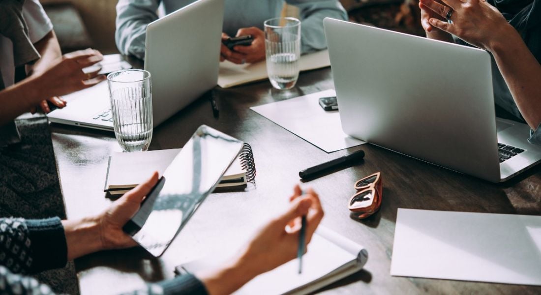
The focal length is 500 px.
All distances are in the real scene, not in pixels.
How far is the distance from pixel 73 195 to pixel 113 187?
8 cm

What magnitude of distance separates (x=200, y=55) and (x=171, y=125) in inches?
7.9

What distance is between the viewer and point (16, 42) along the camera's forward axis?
4.83ft

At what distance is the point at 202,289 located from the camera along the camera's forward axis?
608 mm

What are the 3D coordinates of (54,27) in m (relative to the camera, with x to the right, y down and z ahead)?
(-1.01, -0.56, 2.36)

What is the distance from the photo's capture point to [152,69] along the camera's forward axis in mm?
1072

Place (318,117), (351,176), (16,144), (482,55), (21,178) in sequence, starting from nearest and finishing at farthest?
(482,55) → (351,176) → (318,117) → (16,144) → (21,178)

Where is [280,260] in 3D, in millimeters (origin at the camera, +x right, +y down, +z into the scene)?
(12, 145, 647)

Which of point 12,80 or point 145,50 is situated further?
point 12,80

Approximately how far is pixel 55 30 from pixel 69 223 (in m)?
1.82

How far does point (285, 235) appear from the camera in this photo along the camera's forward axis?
0.65 m

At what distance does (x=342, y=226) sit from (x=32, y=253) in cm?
47

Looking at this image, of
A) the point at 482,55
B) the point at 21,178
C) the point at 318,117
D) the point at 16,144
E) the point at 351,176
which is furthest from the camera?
the point at 21,178

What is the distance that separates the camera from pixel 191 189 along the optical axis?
793 millimetres

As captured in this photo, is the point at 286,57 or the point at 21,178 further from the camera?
the point at 21,178

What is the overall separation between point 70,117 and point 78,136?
71mm

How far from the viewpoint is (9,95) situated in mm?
1181

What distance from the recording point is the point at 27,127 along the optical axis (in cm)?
202

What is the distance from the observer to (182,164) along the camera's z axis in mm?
852

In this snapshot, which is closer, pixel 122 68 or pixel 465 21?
pixel 465 21

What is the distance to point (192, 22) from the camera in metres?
1.16

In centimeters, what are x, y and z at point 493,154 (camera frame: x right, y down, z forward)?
(38, 1, 87)

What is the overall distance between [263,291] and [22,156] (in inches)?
51.7
